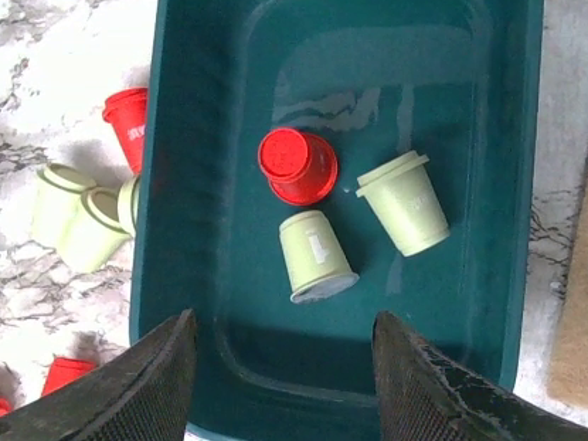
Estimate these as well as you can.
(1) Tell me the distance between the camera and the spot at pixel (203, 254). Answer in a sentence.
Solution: Measured from the camera, the spot at pixel (203, 254) is 11.6 in away.
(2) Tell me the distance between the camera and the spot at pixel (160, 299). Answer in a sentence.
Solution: Measured from the camera, the spot at pixel (160, 299) is 10.3 in away.
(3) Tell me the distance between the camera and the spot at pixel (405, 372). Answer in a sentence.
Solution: Measured from the camera, the spot at pixel (405, 372) is 4.1 in away.
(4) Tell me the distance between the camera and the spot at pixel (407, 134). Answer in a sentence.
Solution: Measured from the camera, the spot at pixel (407, 134) is 11.1 in away.
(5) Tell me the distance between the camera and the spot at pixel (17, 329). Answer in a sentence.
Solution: Measured from the camera, the spot at pixel (17, 329) is 13.7 in away.
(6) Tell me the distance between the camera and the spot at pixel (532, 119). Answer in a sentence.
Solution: Measured from the camera, the spot at pixel (532, 119) is 8.1 in away.
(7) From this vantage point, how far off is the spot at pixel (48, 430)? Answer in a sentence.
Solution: The z-distance from the camera to the spot at pixel (48, 430) is 2.8 in.
